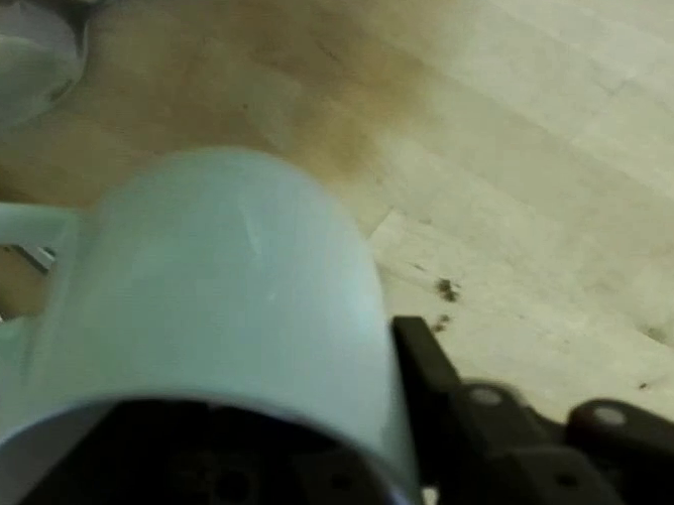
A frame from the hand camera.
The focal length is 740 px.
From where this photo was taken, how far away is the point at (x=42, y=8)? approximately 206mm
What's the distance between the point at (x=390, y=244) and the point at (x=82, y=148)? approximately 114mm
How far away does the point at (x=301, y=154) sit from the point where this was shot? approximately 250mm
